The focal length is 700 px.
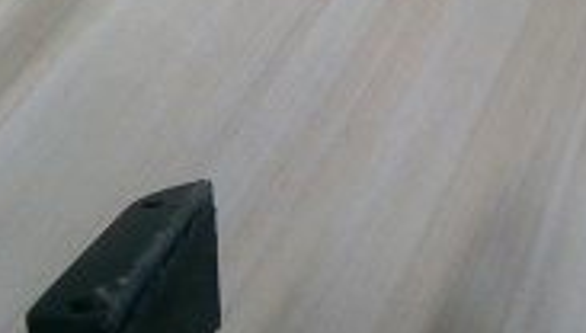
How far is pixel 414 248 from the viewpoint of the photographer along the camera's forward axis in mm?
136

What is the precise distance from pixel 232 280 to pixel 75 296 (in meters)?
0.066

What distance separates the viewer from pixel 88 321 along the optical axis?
0.212ft

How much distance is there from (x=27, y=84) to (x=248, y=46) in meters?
0.045

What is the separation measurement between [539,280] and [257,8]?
8.5cm

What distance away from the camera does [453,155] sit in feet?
0.474

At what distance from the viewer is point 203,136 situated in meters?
0.144

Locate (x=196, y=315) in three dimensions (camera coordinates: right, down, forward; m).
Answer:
(-0.011, 0.018, 0.086)

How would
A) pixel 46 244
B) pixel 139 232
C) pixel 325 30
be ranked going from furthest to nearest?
pixel 325 30 → pixel 46 244 → pixel 139 232

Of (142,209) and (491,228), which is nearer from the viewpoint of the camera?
(142,209)

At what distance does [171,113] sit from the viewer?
0.146 meters

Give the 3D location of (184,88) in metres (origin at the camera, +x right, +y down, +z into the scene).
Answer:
(-0.022, -0.016, 0.149)

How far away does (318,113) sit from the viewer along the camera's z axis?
5.80 inches

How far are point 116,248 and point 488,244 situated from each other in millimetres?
84

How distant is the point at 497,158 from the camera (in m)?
0.145

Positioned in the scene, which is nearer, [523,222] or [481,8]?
[523,222]

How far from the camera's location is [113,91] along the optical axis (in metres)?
0.148

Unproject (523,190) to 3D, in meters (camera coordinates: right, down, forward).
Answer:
(0.049, 0.005, 0.142)

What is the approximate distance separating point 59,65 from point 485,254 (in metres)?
0.095

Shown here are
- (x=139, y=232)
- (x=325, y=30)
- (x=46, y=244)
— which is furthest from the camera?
(x=325, y=30)

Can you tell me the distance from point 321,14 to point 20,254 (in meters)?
0.079

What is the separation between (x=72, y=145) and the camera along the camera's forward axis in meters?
0.143

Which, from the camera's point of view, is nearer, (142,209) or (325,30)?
(142,209)
